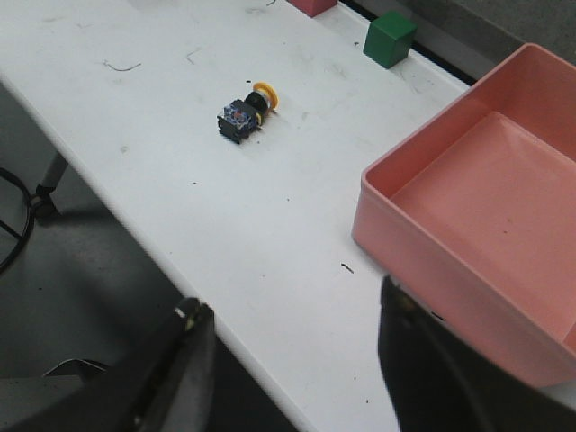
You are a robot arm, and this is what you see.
lateral gap from the jaws to the pink bin near (466, 211) = 20 cm to the right
the pink bin near (466, 211) forward distance from tips along the tool axis = 37 cm
